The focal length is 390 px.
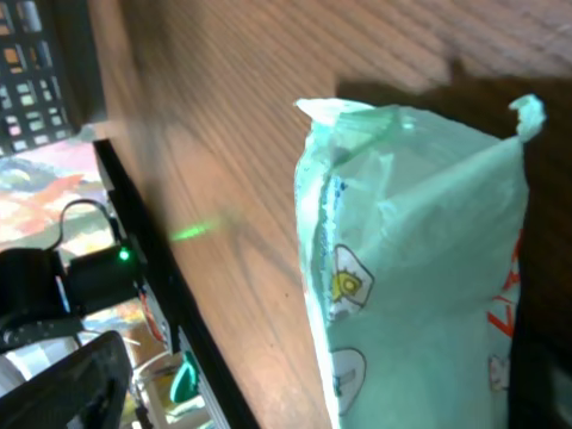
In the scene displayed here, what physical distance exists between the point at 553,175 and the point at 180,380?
35.2 centimetres

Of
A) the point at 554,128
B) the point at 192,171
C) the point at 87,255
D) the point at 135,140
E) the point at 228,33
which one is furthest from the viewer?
the point at 87,255

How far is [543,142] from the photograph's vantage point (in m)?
0.070

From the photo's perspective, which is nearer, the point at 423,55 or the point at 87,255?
the point at 423,55

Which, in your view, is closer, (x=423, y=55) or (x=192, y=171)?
(x=423, y=55)

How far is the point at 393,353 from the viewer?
0.067 meters

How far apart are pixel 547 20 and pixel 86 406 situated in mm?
109

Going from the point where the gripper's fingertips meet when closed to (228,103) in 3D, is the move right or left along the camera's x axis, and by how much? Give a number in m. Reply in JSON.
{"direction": "left", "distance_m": 0.029}

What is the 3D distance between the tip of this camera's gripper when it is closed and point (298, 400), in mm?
137

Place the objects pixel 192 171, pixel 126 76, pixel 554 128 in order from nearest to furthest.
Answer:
pixel 554 128 → pixel 192 171 → pixel 126 76

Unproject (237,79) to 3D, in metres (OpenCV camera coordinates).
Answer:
(-0.020, -0.058, 0.165)

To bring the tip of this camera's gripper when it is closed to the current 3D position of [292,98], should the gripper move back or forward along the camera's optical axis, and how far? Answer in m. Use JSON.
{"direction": "forward", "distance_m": 0.040}

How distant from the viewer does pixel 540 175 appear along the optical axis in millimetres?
72

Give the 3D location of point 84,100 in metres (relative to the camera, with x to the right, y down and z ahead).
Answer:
(-0.226, -0.128, 0.438)

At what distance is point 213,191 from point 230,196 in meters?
0.024

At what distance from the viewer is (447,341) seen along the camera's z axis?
0.068m

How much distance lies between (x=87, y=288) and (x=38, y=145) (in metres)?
0.186

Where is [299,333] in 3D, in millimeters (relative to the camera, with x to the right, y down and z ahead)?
(7, 57, 186)

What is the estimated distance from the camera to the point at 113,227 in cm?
45.6

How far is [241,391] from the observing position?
1.032 ft

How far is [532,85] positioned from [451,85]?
1.7 centimetres

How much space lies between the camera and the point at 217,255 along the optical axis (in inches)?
10.33

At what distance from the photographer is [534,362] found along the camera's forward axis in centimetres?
7.0

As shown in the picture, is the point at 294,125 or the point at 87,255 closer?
the point at 294,125

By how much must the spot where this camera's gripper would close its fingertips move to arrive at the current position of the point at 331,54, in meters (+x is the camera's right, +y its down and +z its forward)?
(0.011, -0.081, 0.017)

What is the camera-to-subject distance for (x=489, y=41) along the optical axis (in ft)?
0.238
